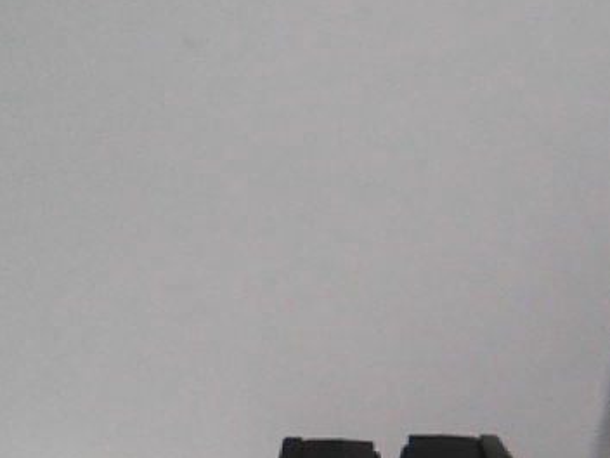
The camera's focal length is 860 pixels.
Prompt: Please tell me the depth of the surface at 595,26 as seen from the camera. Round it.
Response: roughly 0.71 meters

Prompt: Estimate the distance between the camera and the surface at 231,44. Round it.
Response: roughly 0.75 meters

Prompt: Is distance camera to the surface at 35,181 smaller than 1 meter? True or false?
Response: true

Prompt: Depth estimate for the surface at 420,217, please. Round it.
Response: roughly 0.74 meters

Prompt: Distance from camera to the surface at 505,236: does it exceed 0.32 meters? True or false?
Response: true

